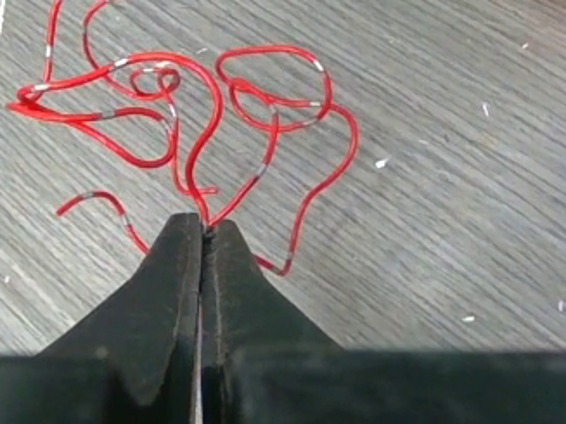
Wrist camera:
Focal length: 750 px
- farthest of the point at (x=565, y=146) and the point at (x=172, y=298): The point at (x=565, y=146)
